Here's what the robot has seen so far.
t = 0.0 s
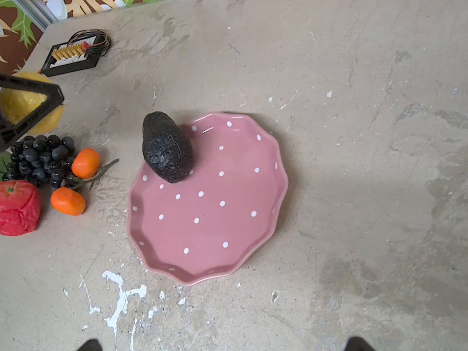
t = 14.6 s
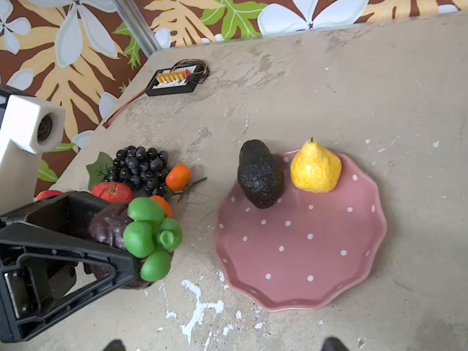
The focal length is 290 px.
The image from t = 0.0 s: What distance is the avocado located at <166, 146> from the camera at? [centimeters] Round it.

32 cm

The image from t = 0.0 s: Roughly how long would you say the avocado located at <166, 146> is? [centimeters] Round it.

8 cm

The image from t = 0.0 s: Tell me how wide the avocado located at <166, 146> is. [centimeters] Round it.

5 cm

